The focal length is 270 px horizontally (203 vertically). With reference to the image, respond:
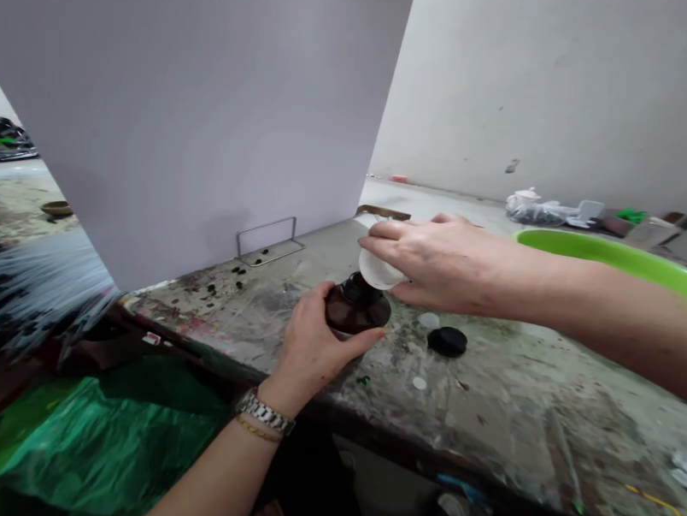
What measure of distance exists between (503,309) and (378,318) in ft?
0.534

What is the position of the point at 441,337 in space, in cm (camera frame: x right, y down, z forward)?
(14.1, 15.3, 41.9)

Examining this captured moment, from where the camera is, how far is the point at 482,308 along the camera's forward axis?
0.169 meters

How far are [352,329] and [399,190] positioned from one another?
3.361 feet

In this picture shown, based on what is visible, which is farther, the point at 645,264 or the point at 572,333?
the point at 645,264

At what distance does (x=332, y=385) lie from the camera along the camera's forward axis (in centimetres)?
34.9

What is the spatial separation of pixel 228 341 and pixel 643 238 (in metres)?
1.261

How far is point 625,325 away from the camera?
13.5cm

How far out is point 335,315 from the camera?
11.64 inches

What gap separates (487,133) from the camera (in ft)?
3.477

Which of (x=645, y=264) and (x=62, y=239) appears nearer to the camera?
(x=62, y=239)

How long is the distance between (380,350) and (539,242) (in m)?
0.435

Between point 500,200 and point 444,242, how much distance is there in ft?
4.040

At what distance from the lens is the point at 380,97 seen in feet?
1.744

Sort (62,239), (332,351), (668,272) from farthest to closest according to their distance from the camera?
(668,272)
(62,239)
(332,351)

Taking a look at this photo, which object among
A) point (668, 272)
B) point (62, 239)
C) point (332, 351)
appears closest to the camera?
point (332, 351)

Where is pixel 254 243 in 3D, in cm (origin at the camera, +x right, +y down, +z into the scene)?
(-18.5, -4.0, 53.8)

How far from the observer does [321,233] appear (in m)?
0.671

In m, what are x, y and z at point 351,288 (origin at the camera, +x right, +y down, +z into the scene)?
(0.007, 0.041, 0.282)

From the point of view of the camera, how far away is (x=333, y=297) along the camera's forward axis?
0.999 ft

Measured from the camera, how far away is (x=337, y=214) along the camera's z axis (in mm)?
680

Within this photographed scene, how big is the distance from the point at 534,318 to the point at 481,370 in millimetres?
318
